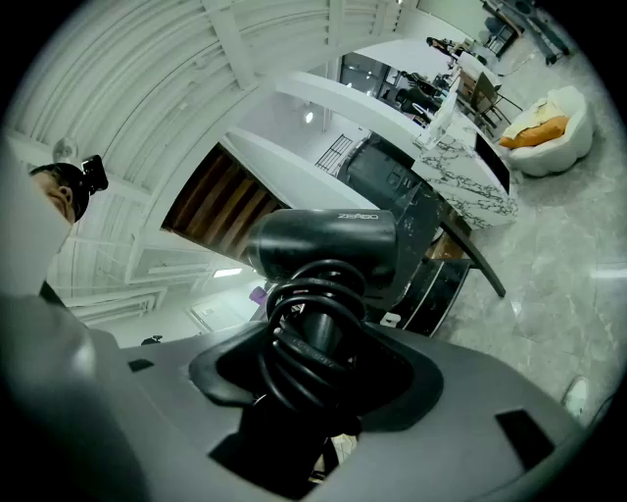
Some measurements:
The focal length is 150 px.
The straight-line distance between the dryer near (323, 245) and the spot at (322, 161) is 22.7 ft.
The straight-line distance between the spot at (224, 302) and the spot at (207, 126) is 11.2 ft.
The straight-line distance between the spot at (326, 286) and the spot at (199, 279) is 11.3 ft.
